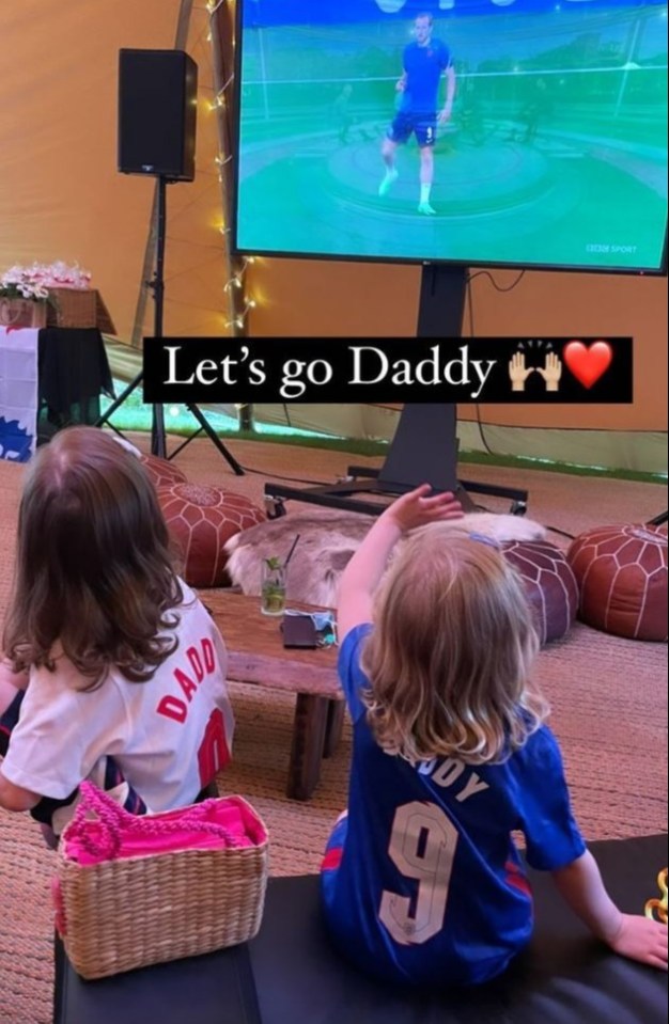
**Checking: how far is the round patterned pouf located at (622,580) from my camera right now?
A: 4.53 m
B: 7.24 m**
A

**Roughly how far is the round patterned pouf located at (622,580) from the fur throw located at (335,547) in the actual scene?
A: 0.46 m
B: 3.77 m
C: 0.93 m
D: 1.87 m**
C

